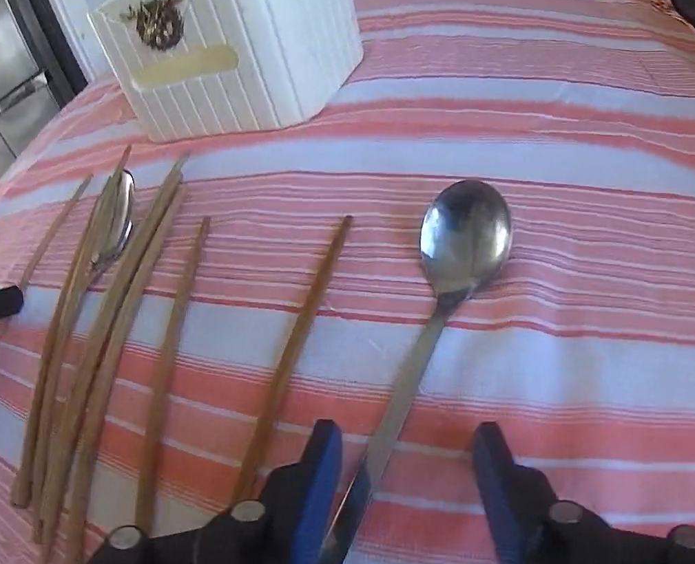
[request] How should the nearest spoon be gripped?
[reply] By its handle
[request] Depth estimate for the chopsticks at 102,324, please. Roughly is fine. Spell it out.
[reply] seven inches
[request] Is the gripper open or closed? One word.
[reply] Open
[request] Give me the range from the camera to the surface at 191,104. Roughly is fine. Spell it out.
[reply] ten inches
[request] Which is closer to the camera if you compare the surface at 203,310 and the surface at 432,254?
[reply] the surface at 432,254
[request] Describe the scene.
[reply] Several wooden chopsticks and two metal spoons lie on a red, pink and white striped tablecloth. A white ribbed container stands behind them, and dark gripper fingers reach in from the bottom edge.
